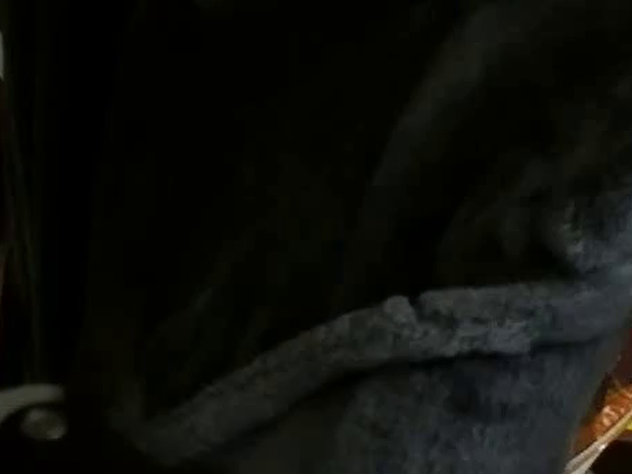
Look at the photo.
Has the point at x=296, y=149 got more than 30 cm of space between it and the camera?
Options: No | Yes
Yes
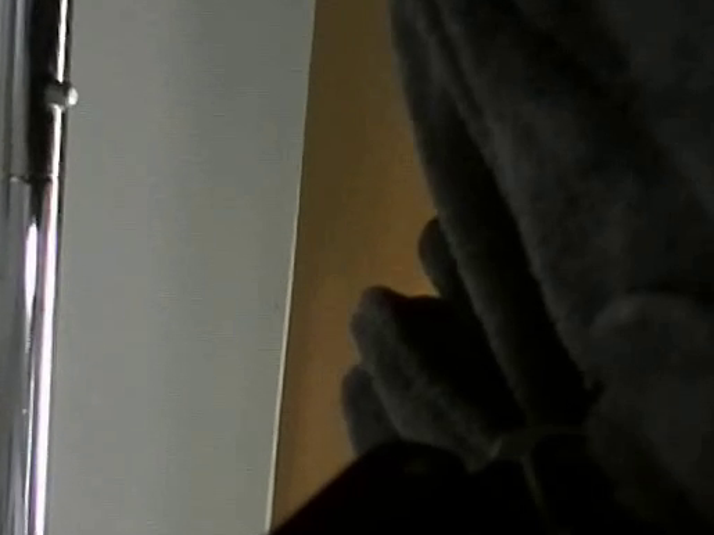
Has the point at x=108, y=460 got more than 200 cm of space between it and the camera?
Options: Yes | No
No
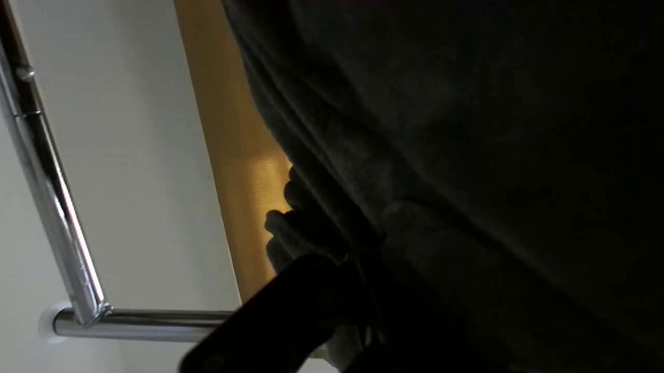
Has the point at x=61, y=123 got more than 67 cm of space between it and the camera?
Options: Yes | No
Yes
